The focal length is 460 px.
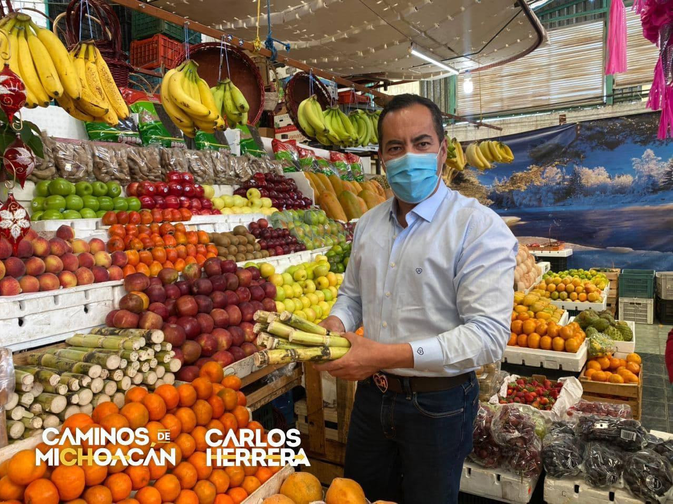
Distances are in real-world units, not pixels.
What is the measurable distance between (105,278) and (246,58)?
2133mm

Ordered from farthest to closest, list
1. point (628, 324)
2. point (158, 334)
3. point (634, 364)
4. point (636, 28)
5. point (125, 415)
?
point (636, 28)
point (628, 324)
point (634, 364)
point (158, 334)
point (125, 415)

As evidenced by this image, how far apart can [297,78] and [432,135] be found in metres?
3.26

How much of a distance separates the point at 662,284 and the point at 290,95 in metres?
7.21

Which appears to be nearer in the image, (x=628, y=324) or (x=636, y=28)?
(x=628, y=324)

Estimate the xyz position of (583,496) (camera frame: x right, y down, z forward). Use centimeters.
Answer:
(130, 129, 244)

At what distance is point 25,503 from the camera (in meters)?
1.31

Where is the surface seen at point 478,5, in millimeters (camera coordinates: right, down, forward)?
(1261, -2191, 4118)

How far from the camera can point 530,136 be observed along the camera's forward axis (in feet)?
30.9

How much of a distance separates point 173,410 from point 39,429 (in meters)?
0.47

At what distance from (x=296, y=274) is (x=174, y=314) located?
1.43m

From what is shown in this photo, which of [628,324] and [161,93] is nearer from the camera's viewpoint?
[161,93]

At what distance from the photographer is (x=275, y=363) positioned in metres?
1.30

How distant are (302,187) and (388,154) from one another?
381cm

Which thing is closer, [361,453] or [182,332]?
[361,453]

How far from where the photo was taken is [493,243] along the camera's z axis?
149 cm

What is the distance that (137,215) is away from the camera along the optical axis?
3.28 m

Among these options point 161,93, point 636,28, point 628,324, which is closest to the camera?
point 161,93

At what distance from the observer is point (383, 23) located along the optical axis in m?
4.32

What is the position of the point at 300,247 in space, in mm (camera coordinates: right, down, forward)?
(-341, -42, 4340)

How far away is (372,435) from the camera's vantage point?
1.76 m

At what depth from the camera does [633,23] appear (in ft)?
28.7

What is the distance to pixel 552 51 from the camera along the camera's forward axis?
976 centimetres
